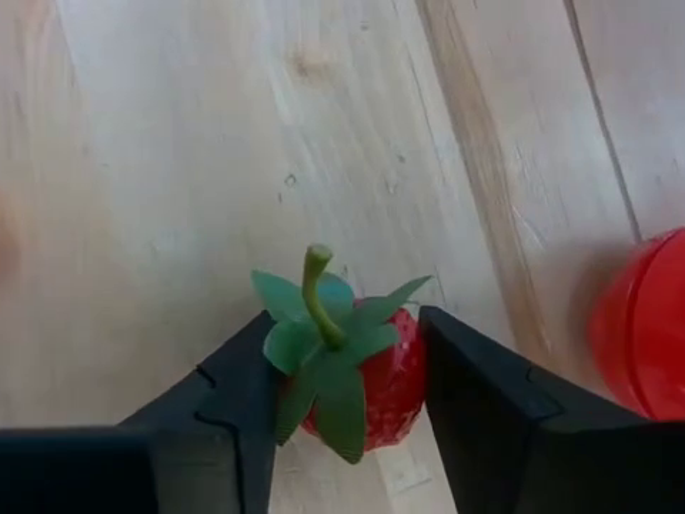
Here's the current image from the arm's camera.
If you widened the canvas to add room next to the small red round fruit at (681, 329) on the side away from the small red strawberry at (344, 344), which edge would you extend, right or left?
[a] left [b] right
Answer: [b] right
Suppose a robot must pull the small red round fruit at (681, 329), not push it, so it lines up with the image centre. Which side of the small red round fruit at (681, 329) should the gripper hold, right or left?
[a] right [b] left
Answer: [b] left
